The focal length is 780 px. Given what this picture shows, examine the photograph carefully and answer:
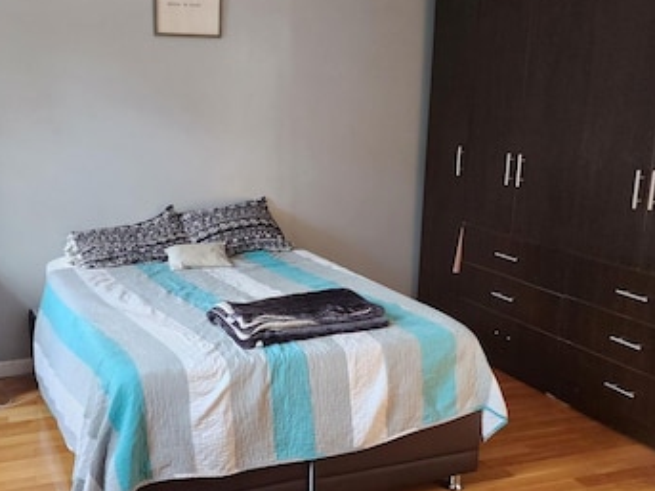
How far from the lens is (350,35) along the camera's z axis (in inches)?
166

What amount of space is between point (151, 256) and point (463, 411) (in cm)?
167

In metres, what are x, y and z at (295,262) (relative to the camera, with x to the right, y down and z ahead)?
(-0.16, 0.08, 3.73)

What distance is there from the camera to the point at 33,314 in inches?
147

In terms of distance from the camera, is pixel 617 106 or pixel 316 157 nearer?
pixel 617 106

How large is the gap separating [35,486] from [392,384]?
1.35 metres

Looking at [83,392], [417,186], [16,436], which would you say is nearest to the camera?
[83,392]

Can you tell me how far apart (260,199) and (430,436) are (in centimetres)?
180

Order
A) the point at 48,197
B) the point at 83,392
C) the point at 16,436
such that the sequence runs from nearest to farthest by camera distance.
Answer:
the point at 83,392, the point at 16,436, the point at 48,197

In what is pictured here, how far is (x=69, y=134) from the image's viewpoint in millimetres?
3707

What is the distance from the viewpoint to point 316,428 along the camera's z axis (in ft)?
8.26

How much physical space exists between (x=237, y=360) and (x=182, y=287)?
0.88 metres

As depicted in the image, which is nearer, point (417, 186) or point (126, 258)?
point (126, 258)

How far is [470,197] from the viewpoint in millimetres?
4188

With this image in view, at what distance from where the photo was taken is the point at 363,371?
2.57 meters

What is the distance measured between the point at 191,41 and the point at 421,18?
1.29 metres

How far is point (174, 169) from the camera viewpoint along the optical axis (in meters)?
3.96

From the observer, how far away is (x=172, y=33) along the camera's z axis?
12.6 feet

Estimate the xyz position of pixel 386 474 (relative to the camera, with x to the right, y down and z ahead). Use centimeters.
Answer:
(20, 79, 271)

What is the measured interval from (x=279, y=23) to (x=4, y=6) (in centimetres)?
134

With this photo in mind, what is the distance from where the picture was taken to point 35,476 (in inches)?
111

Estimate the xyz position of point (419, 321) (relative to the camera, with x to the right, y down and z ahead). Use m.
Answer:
(0.32, 0.27, 2.81)

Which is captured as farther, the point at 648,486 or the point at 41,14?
the point at 41,14
